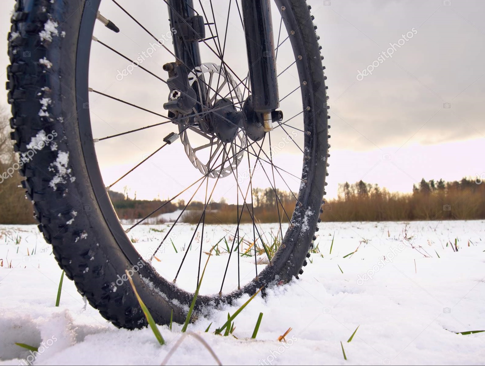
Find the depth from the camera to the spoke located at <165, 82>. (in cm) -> 56.6 cm
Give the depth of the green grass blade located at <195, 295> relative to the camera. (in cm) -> 45.5 cm
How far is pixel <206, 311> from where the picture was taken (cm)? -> 51.6 cm
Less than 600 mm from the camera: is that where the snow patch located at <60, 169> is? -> Yes
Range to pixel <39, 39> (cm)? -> 37.7 cm
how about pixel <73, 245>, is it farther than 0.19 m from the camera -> Yes
